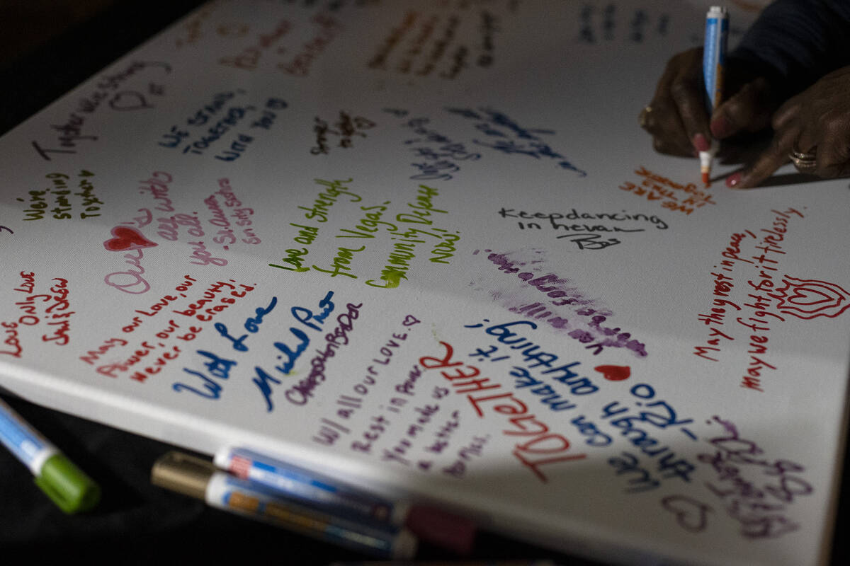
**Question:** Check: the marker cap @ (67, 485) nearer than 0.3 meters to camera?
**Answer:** no

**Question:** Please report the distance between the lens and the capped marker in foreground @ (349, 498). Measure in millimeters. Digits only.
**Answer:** 569

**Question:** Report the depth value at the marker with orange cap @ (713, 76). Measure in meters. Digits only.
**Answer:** 0.794

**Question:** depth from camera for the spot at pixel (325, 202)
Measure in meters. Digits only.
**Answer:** 0.774

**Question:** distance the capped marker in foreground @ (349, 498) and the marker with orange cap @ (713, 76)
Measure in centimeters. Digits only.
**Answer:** 40.3

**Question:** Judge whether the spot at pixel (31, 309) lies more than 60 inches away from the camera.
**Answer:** no

